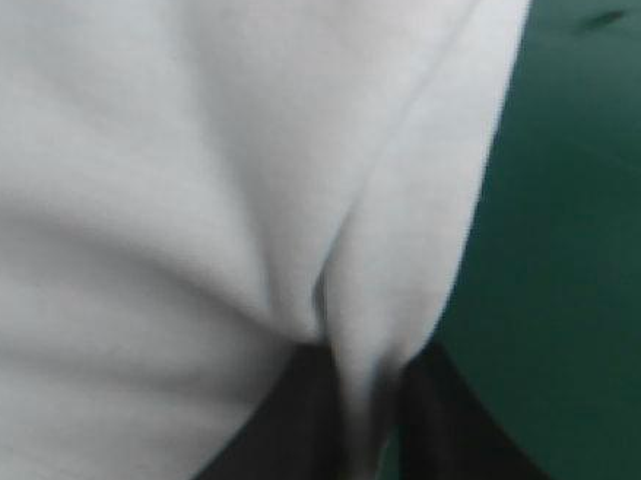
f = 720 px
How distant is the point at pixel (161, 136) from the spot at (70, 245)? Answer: roughly 0.9 in
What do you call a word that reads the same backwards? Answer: A palindrome
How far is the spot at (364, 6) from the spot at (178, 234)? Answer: roughly 1.7 in
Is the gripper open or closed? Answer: Closed on the fabric
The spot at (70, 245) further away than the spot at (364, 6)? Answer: yes
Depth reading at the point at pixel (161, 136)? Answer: roughly 4.1 in
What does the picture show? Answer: A blurry close-up of pale, folded fabric against a dark green surface, with dark gripper fingertips at the bottom edge.
